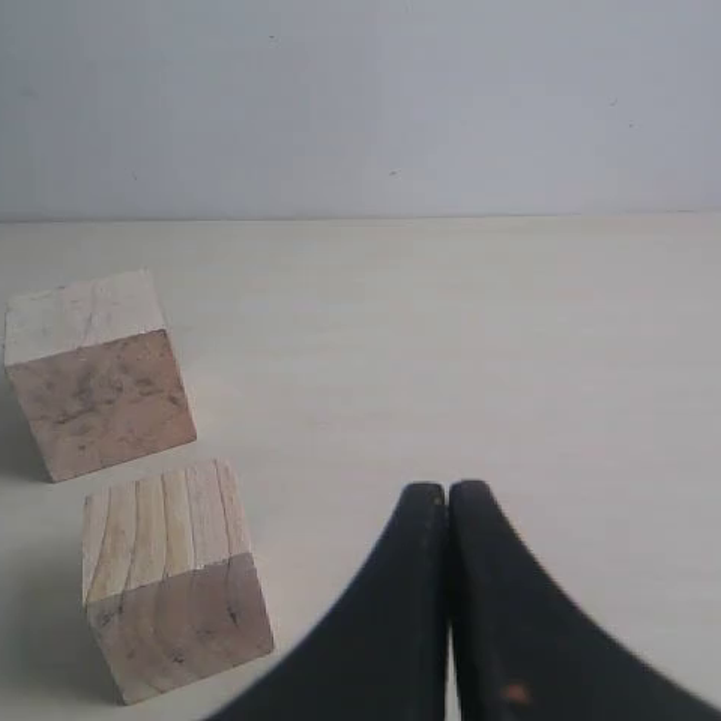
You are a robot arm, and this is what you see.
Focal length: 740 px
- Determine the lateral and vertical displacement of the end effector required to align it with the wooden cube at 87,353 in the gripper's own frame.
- 0.168 m left / 0.063 m down
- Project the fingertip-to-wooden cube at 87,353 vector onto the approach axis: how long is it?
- 0.239 m
